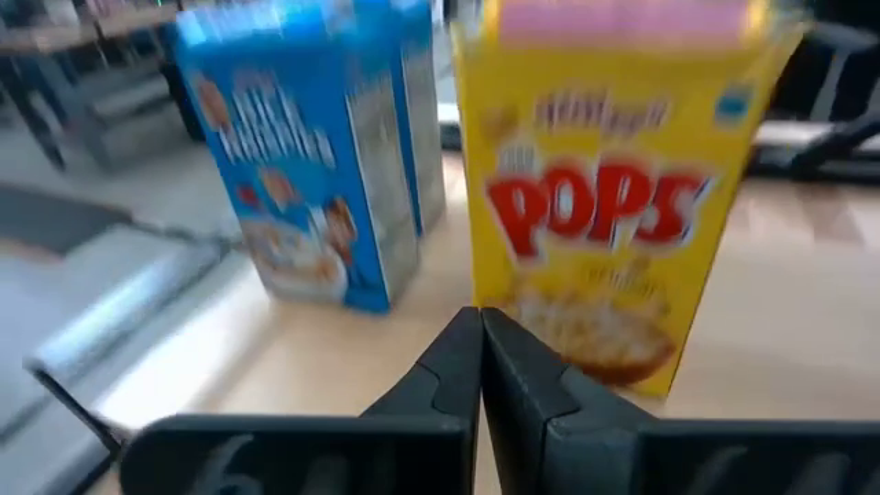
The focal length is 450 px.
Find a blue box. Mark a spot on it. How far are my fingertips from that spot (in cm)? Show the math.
Where the fingertips would meet: at (484, 329), depth: about 11.0 cm
Blue box: at (285, 68), depth: about 15.6 cm
Ahead = object depth - fingertip depth = 15.6 - 11.0 = 4.6 cm
Right of the fingertips: about -6.6 cm
Down from the fingertips: about -8.4 cm
Total distance = sqrt(ahead^2 + right^2 + down^2) = sqrt(4.6^2 + (-6.6)^2 + (-8.4)^2) = 11.6 cm
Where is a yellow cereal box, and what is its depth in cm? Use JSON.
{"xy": [609, 129], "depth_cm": 11.8}
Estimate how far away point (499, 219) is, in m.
0.143
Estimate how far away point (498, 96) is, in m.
0.121
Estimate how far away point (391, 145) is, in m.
0.187
